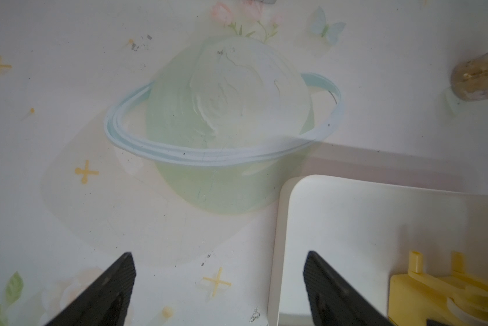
(1) In the wrist camera's image, what's the vertical gap between the yellow sharpener and the gripper's pointing direction?
Solution: 128 mm down.
(2) What's the approach distance from the fingertips to the yellow sharpener?
Solution: ~57 mm.
(3) Distance from the jaw tips to the white tray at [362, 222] along the approach axis?
Solution: ~114 mm.
